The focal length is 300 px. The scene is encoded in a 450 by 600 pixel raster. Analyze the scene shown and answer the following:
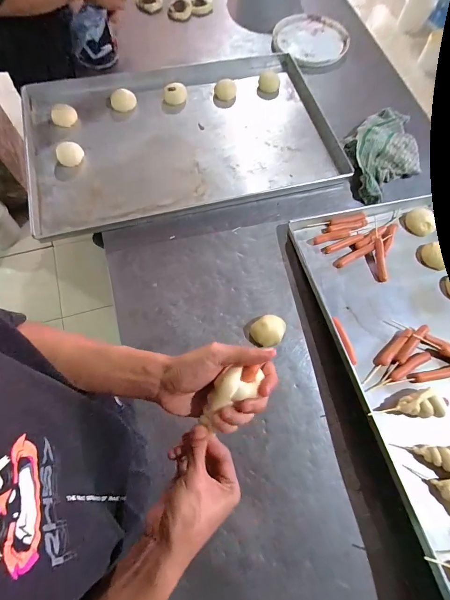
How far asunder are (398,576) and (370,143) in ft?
2.72

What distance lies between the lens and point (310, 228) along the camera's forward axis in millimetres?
684

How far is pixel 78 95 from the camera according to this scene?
77.5cm

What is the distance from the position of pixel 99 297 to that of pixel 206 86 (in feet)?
3.37

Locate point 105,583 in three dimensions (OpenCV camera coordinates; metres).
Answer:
(-0.110, 0.263, 0.280)

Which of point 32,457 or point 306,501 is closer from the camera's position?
point 32,457

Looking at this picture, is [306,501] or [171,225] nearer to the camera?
[306,501]

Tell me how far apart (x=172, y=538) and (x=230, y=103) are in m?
0.93

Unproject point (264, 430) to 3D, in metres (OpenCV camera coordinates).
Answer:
(0.069, 0.229, 0.532)

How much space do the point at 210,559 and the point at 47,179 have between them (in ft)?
2.65

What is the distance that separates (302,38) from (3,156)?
4.435ft

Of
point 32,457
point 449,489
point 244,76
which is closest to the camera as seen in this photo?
point 32,457

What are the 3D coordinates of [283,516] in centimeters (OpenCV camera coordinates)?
(9.4, 35.0, 48.8)

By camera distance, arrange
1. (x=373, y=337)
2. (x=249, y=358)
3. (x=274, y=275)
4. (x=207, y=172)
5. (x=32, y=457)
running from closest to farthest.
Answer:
(x=32, y=457)
(x=249, y=358)
(x=373, y=337)
(x=274, y=275)
(x=207, y=172)

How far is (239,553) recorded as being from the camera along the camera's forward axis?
1.532 ft

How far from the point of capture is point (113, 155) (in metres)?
0.74

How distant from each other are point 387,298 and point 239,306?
0.30 m

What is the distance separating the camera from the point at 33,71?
35.07 inches

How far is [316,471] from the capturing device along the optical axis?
519 mm

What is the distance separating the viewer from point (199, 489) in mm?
297

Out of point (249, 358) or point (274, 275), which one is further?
point (274, 275)

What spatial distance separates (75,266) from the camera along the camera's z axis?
1.54m

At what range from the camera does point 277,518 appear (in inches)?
19.19
